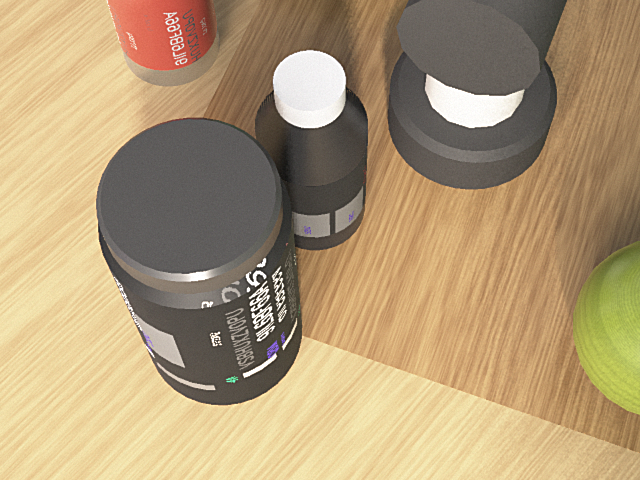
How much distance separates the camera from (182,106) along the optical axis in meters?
0.576

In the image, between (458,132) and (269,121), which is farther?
(458,132)

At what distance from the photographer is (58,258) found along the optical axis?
0.538 m

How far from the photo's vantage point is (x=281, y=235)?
40.2cm

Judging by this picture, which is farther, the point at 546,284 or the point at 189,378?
the point at 546,284

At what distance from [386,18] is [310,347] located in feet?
0.644

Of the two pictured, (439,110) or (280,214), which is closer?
(280,214)

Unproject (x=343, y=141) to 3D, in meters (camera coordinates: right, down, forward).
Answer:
(0.010, -0.042, 0.464)

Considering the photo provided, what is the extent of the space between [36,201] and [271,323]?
0.178 metres

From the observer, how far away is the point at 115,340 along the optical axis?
519 mm

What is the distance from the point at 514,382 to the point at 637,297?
8.2 cm

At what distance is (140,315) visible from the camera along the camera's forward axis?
420mm

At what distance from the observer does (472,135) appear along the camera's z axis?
52.4cm

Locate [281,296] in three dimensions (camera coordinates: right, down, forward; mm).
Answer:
(-15, 22, 428)

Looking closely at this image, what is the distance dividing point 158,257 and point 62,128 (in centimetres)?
21.7

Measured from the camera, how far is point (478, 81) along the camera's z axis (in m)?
0.473

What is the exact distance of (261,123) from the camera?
0.473 m
